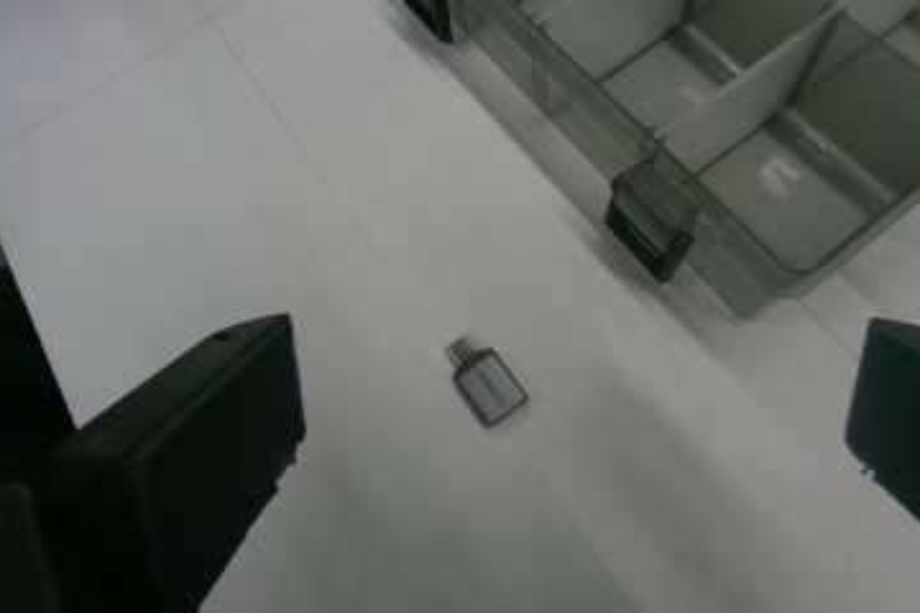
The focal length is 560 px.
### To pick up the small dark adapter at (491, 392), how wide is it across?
0.014 meters

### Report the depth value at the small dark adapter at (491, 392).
0.157 meters

